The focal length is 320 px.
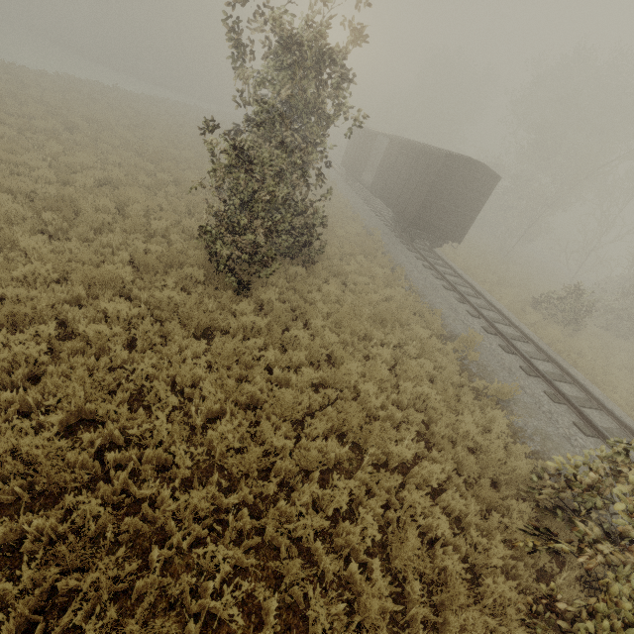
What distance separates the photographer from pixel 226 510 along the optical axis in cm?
438

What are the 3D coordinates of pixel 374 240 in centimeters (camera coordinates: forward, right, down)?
(1706, 312, -413)

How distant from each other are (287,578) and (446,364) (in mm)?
6918

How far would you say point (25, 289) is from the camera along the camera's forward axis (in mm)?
5906

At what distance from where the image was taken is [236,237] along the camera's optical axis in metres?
7.51

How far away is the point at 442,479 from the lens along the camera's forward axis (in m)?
5.75

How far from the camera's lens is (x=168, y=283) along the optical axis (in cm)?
751

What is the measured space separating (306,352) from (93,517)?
4.41m

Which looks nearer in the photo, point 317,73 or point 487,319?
point 317,73

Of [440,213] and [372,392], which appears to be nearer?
[372,392]

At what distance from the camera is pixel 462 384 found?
908 cm

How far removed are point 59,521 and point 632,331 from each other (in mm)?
28686

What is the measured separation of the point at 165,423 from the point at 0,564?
2.04 metres

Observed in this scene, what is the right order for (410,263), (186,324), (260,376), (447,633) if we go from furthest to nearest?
(410,263) > (186,324) > (260,376) > (447,633)

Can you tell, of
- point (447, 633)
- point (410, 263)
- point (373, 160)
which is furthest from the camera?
point (373, 160)

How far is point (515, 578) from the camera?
490 centimetres

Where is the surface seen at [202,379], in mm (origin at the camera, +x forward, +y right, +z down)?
(5871, -2119, 1165)

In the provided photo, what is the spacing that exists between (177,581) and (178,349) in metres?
3.91

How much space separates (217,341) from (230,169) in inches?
147

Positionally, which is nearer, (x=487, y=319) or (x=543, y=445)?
(x=543, y=445)

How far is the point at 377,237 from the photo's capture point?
17188 millimetres

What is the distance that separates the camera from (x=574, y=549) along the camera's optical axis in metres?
4.04

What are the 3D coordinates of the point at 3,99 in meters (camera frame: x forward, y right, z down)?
(15.20, -15.04, -10.43)
